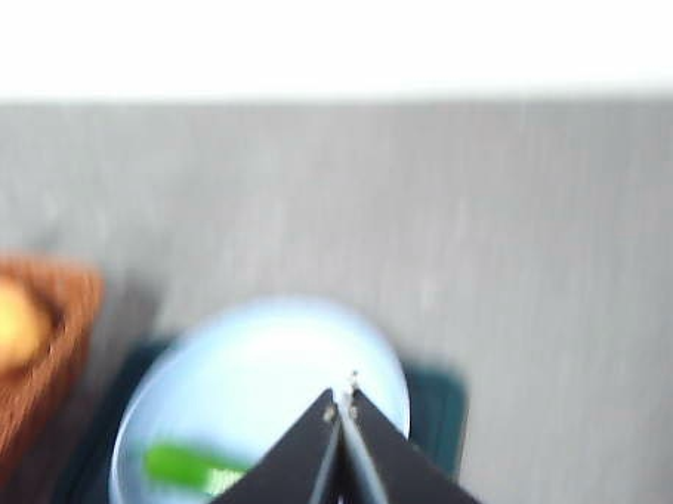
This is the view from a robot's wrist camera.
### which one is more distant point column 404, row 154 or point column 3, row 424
point column 404, row 154

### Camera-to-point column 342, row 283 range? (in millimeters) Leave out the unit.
548

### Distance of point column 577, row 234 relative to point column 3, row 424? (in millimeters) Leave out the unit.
440

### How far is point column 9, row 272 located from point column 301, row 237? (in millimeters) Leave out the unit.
239

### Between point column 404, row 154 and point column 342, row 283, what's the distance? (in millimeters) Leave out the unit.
162

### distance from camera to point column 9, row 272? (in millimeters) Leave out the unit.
539

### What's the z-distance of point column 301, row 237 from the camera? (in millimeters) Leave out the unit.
594

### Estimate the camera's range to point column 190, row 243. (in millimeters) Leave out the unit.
616

